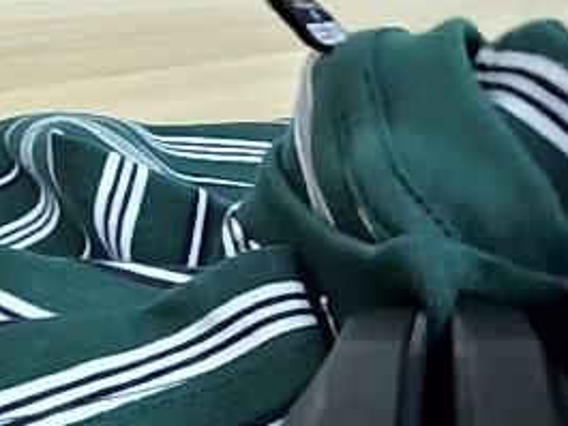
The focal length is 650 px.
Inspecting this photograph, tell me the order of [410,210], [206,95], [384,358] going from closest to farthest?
[384,358] < [410,210] < [206,95]

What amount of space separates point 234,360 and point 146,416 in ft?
0.055

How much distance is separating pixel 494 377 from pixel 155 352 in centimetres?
7.3

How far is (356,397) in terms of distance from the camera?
70 mm

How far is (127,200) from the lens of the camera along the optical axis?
173 mm

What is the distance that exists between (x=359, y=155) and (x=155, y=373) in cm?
5.3

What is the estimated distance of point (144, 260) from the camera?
167mm

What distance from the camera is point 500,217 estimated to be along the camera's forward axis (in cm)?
10.2

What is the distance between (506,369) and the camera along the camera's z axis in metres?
0.068

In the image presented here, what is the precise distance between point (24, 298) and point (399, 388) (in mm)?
97

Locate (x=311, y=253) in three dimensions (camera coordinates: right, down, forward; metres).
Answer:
(0.005, 0.007, 0.114)

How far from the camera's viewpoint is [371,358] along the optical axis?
0.076m

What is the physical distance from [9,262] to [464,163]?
0.323 ft

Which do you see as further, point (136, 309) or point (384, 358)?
point (136, 309)

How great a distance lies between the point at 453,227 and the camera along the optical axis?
102 millimetres

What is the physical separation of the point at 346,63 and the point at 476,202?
0.112 ft

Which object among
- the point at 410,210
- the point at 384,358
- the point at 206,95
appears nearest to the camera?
the point at 384,358

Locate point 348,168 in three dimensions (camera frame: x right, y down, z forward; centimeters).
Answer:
(1.1, -0.7, 10.9)

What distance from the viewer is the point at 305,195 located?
11.6cm

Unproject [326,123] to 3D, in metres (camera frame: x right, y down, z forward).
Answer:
(0.007, -0.015, 0.113)

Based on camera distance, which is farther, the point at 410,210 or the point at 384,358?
the point at 410,210

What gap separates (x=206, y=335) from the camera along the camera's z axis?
0.402ft
